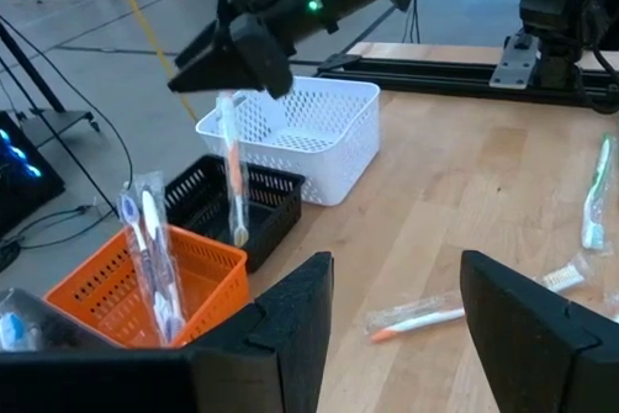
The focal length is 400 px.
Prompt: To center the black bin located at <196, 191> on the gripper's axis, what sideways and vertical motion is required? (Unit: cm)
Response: left by 20 / down by 10

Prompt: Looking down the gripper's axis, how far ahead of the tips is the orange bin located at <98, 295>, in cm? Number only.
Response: 23

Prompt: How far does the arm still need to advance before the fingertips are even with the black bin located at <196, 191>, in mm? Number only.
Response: 355

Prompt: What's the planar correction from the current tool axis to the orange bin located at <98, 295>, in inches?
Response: left by 10 / down by 6

